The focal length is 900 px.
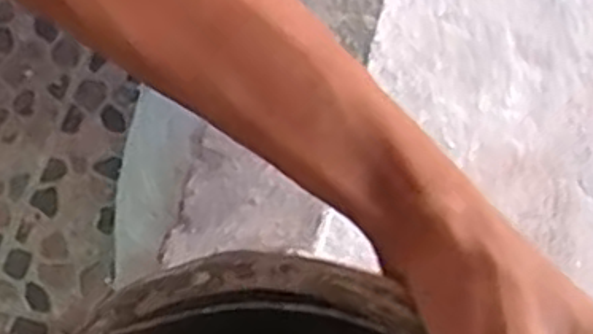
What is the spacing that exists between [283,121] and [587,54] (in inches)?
24.30

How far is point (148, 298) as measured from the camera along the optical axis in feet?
1.208

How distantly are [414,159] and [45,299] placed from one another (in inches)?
33.56

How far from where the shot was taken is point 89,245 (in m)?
1.123

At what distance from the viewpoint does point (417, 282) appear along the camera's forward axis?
32.4cm

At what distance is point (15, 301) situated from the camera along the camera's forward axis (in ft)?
3.553

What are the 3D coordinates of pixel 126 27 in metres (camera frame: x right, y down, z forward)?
(-0.055, -0.045, 0.297)

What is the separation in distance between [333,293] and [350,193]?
4.2 cm

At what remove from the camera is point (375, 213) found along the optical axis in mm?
324

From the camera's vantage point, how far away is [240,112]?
315mm

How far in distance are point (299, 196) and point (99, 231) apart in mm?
560

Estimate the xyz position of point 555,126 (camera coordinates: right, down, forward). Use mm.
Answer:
(238, -37, 820)

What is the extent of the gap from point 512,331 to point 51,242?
89.9 cm

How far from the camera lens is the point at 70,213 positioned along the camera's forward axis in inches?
44.94

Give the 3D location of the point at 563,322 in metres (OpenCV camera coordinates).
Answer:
(0.096, 0.056, 0.317)

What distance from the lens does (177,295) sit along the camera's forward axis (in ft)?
1.195

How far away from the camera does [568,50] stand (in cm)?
83.6

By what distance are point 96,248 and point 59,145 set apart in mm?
154
